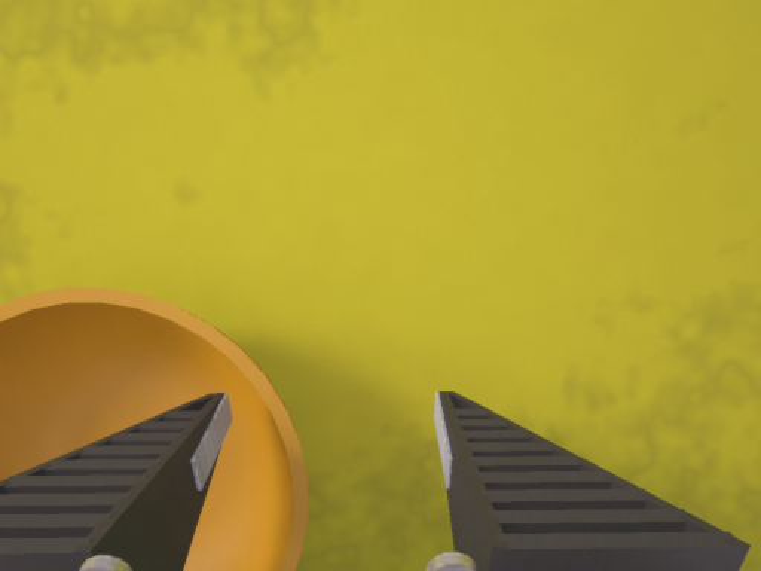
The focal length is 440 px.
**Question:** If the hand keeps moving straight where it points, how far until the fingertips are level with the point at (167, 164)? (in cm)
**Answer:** 3.6 centimeters

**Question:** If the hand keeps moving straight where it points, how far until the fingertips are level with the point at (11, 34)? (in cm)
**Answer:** 4.7 centimeters

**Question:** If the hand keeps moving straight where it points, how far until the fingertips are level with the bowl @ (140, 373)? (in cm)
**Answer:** 1.6 centimeters

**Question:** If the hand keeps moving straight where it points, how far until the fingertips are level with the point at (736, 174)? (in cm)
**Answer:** 3.4 centimeters

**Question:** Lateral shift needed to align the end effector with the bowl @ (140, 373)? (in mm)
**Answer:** left: 50 millimeters

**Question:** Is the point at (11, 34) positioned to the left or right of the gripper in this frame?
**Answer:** left

